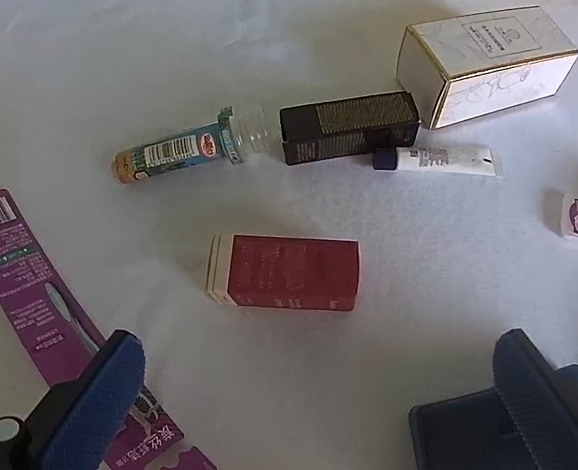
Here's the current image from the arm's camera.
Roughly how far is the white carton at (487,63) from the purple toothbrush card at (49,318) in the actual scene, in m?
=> 0.278
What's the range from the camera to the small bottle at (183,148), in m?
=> 0.233
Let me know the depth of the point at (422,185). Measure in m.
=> 0.239
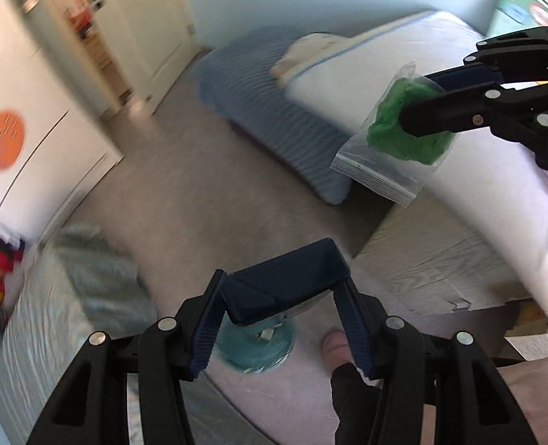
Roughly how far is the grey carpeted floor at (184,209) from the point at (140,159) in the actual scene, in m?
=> 0.503
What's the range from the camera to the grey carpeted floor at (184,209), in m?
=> 1.090
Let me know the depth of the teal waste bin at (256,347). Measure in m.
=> 0.774
